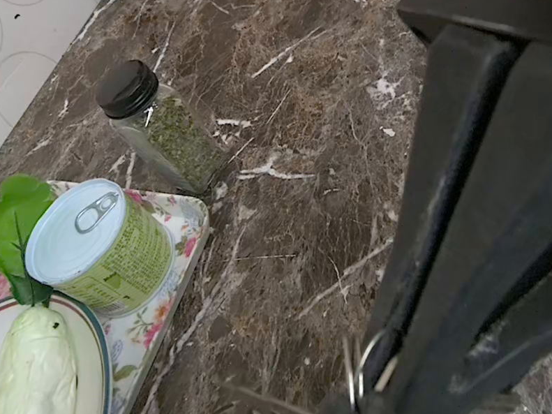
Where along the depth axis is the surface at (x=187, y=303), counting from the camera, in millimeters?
It's about 362 millimeters away.
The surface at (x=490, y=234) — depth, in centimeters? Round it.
Roughly 8 centimeters from the viewpoint.
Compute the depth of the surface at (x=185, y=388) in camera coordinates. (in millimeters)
About 330 millimeters from the camera.
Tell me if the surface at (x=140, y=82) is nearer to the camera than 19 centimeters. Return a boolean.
False
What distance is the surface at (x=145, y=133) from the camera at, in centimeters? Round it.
Looks like 36 centimeters.
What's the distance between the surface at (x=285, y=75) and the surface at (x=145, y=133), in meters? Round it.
Estimated: 0.15 meters.
